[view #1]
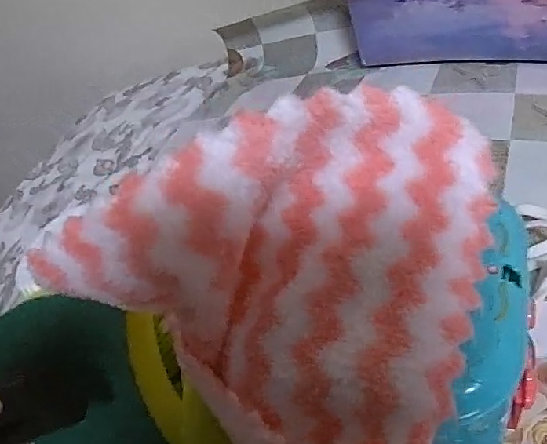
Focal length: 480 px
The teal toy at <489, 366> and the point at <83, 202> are 44.7 cm apart.
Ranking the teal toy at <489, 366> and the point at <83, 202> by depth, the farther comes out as the point at <83, 202>.
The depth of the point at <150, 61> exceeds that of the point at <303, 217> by 55.4 cm.
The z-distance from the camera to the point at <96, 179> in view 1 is 49.5 cm.
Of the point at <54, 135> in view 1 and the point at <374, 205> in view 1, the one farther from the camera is the point at <54, 135> in view 1.
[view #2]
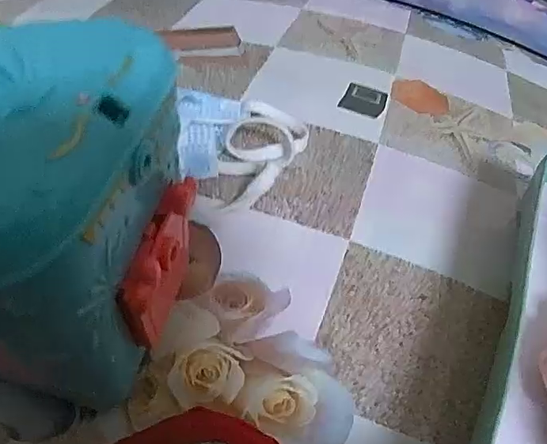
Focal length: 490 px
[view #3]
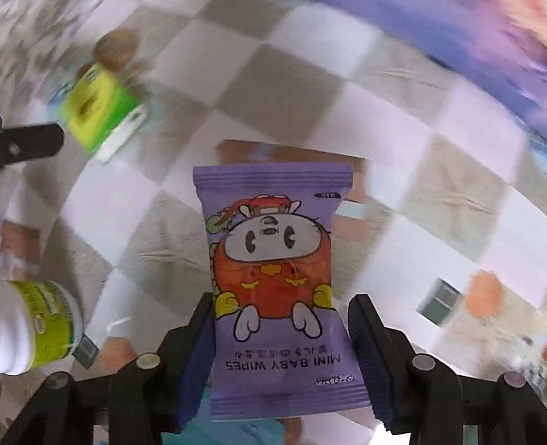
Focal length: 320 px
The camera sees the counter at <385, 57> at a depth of 18.7 cm.
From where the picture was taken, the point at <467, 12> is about 13.7 cm away.
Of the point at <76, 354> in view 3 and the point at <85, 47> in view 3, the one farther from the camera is the point at <85, 47> in view 3.
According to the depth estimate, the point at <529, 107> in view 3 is 15.9 cm from the camera.
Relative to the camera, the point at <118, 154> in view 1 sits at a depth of 51.6 cm.
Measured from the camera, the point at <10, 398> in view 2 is 12.7 cm away.
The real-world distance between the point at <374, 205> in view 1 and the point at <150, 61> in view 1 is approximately 63.9 cm.
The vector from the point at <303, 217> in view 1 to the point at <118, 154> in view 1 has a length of 44.2 cm.
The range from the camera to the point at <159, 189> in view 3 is 19.2 cm.
